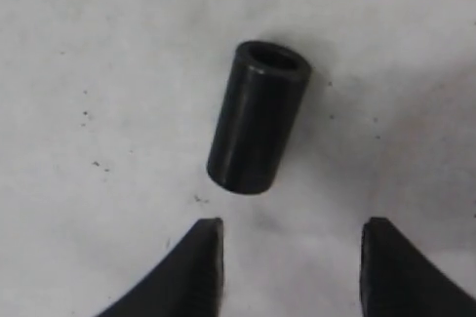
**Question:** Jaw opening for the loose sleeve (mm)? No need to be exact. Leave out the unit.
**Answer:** 18

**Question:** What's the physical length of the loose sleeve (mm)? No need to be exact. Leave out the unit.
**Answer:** 39

